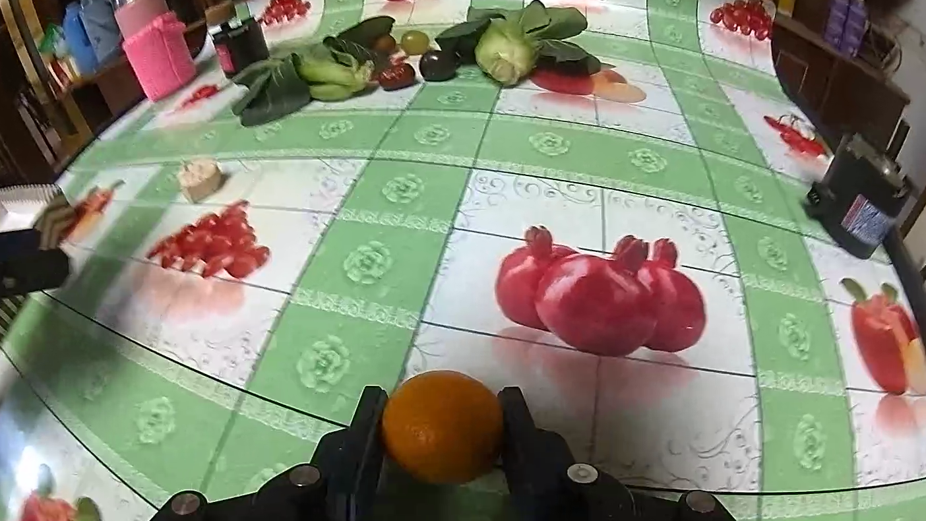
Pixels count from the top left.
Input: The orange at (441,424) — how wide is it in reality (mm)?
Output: 31 mm
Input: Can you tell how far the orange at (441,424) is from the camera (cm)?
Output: 9.7 cm
